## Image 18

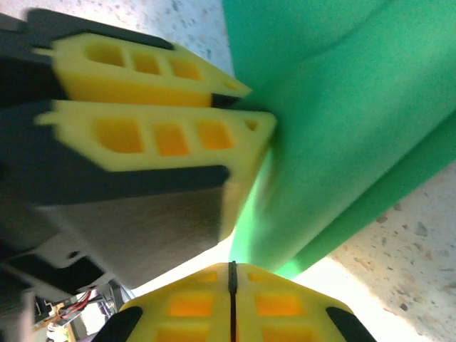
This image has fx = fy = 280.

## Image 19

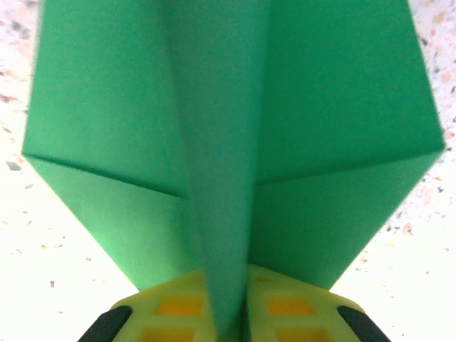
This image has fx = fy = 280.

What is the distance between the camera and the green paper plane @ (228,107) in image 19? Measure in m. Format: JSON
{"result_m": 0.073}

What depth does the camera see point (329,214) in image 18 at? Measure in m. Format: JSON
{"result_m": 0.084}

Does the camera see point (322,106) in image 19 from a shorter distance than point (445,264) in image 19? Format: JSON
{"result": true}

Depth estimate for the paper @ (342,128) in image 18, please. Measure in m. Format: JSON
{"result_m": 0.073}

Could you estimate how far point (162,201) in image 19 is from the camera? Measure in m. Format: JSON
{"result_m": 0.081}

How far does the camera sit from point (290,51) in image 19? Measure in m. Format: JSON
{"result_m": 0.074}

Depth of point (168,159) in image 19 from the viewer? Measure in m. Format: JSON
{"result_m": 0.078}

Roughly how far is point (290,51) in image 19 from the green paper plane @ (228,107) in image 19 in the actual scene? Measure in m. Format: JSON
{"result_m": 0.022}

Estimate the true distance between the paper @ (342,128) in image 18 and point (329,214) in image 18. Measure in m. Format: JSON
{"result_m": 0.027}

